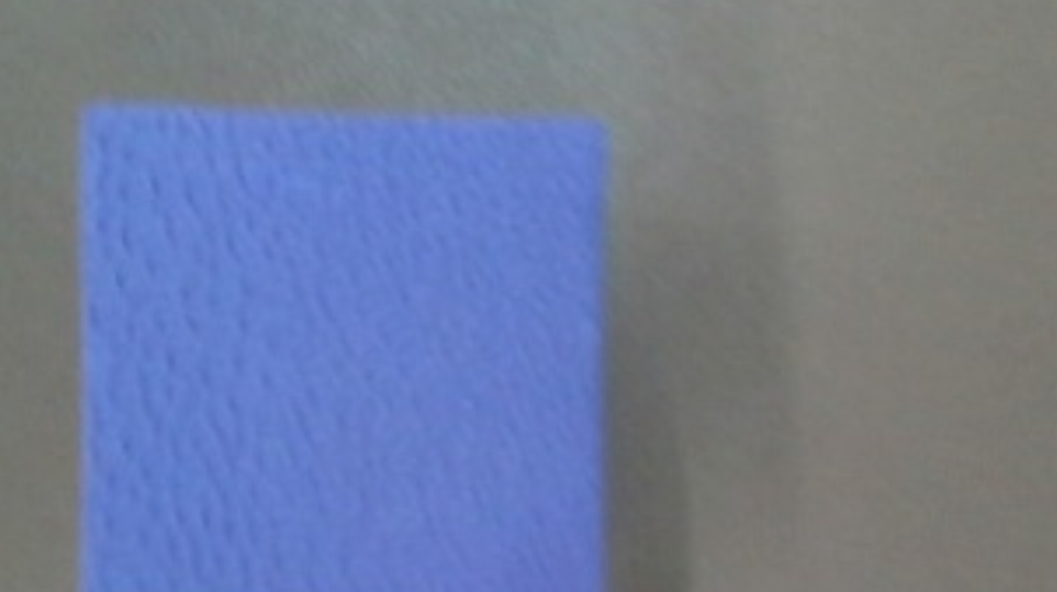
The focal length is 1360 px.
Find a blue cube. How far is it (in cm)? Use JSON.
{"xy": [344, 313], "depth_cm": 15.6}
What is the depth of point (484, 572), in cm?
15.8
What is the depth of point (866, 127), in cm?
22.2
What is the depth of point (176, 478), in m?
0.15
